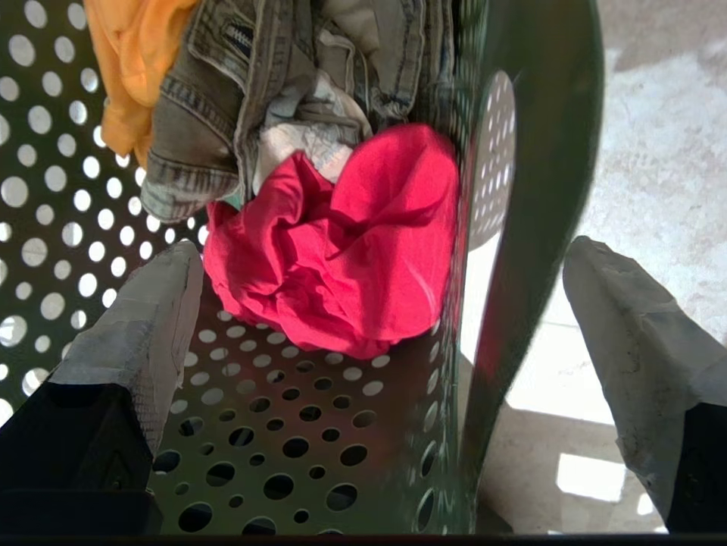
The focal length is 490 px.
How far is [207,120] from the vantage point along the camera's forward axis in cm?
31.5

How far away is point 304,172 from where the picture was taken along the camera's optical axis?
13.60 inches

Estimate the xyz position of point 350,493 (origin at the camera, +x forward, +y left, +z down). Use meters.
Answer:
(0.289, 0.008, 0.131)

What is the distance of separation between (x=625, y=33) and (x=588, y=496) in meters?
0.466

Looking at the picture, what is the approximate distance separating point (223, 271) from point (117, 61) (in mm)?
154

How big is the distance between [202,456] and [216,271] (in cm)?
12.5

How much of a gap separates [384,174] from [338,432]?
17.6cm

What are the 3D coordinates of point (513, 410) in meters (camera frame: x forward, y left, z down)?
(0.524, -0.159, 0.145)

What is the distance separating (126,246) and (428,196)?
223mm

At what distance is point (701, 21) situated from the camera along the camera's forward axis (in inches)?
13.90

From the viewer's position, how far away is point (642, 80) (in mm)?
375

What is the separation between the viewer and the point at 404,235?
1.057 ft

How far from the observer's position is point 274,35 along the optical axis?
308mm

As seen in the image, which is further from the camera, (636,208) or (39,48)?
(636,208)

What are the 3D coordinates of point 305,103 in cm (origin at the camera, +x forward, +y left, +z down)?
(36.5, 4.4, -12.8)

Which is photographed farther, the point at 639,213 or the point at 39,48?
the point at 639,213

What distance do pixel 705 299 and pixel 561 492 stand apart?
0.263 meters

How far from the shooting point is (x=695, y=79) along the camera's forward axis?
0.369 meters

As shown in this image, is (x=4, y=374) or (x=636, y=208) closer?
(x=4, y=374)

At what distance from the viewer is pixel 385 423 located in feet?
1.066

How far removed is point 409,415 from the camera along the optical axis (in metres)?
0.327
